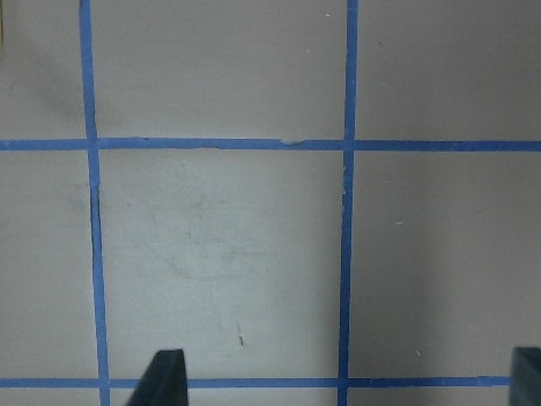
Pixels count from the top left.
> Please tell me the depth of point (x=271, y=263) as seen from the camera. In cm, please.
Around 52.0 centimetres.
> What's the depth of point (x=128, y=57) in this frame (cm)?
Maybe 50.2 centimetres.
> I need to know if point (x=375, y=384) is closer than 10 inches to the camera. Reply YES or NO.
NO.
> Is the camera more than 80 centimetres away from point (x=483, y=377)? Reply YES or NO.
NO.
